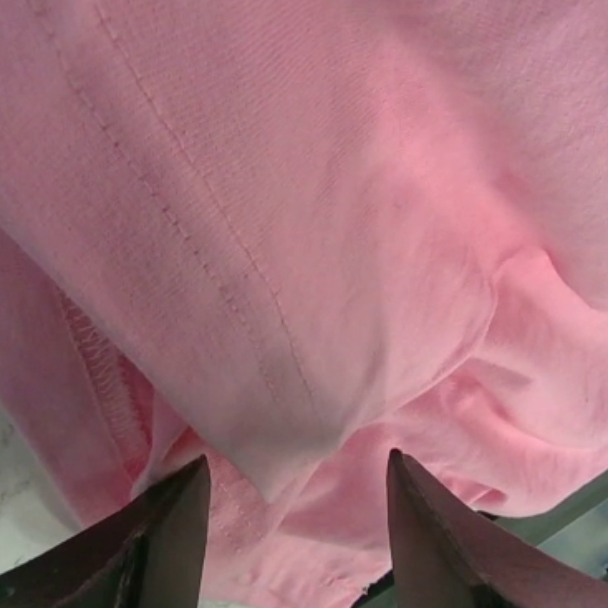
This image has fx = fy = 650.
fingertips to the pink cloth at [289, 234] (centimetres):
6.6
